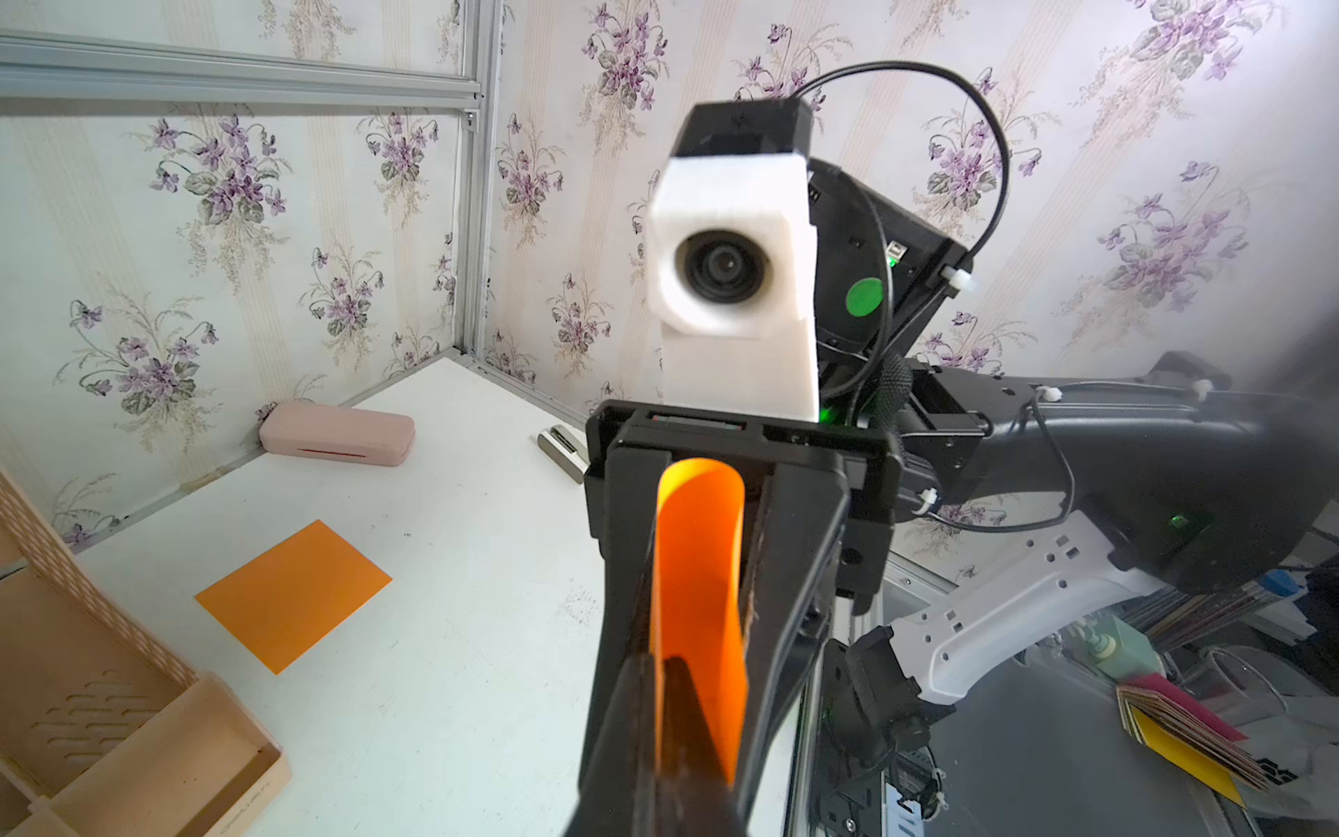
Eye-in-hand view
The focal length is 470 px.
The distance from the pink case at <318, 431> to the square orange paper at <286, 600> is 213 millimeters.
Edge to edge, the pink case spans 69 millimeters.
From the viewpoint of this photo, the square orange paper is 469 millimeters away.
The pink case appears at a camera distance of 601 millimeters.
